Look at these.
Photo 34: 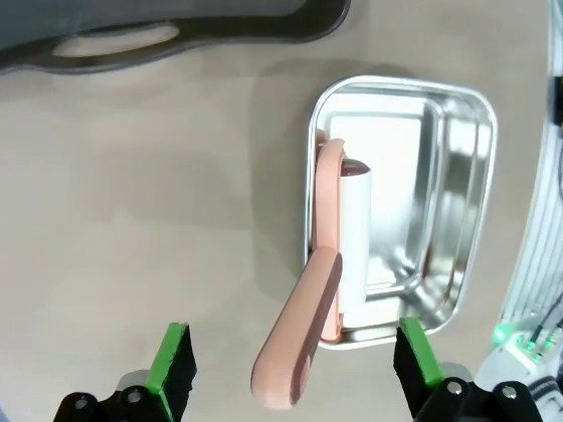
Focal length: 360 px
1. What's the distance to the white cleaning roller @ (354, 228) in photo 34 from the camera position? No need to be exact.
226 mm from the camera.
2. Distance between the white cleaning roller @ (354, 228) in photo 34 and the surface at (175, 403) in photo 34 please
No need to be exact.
roughly 155 mm
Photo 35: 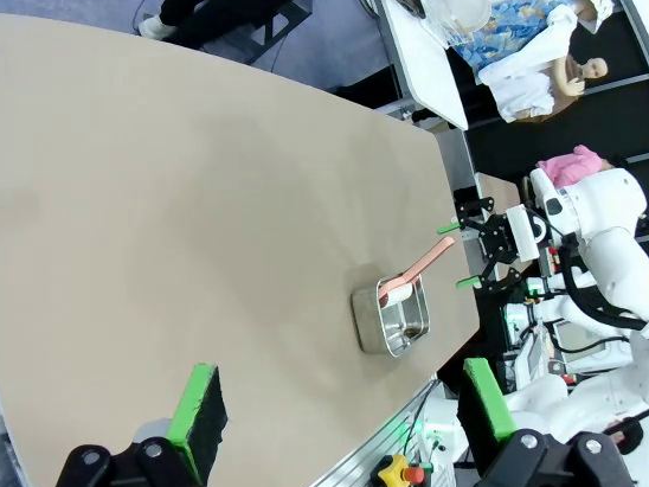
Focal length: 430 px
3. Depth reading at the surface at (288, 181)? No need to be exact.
I'd say 618 mm.
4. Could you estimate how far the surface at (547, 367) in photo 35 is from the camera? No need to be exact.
Roughly 2725 mm from the viewpoint.
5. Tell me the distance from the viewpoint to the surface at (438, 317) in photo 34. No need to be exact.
It's roughly 262 mm from the lens.
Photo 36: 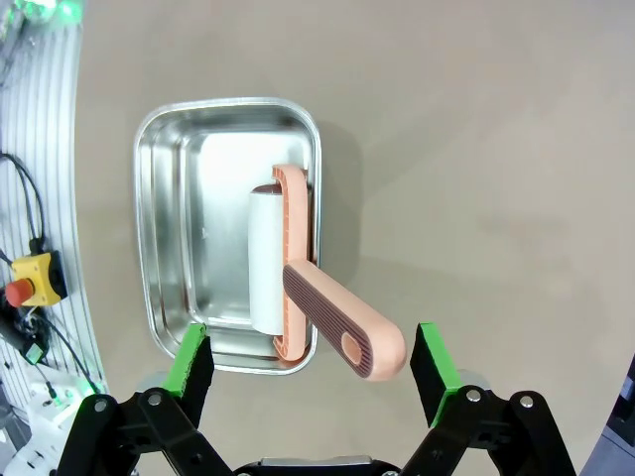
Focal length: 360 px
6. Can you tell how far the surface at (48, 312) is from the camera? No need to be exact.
Around 503 mm.
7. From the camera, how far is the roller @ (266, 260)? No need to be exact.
About 237 mm.
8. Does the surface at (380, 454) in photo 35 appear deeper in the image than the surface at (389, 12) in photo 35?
No
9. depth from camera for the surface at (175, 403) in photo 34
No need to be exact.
103 mm, roughly.
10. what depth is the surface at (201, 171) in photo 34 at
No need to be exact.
It's roughly 247 mm from the lens.
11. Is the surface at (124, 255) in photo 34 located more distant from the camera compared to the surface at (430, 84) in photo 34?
Yes
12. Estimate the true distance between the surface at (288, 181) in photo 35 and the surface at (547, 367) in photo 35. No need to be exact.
approx 2858 mm
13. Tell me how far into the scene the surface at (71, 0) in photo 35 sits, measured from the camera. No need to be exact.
Around 1233 mm.
